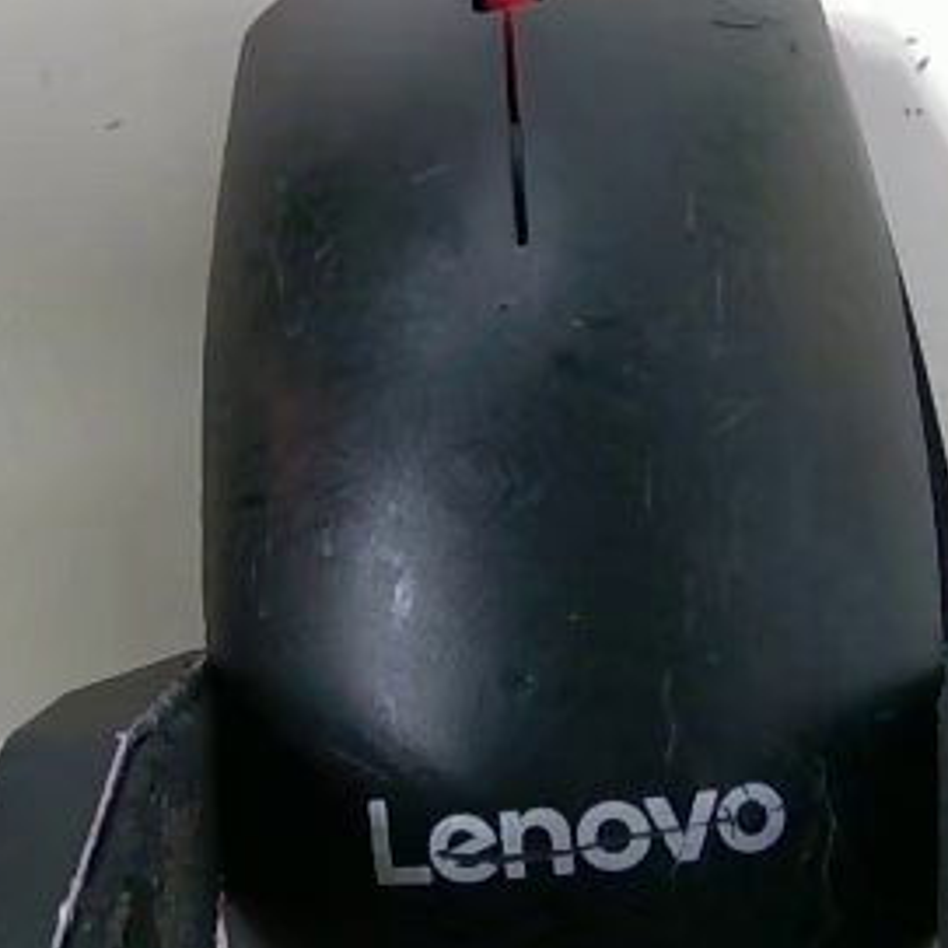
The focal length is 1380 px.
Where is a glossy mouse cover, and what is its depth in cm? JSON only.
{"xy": [571, 568], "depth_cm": 8.5}
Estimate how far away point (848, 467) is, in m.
0.09
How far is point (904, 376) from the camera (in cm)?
10.2
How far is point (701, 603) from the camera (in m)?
0.09
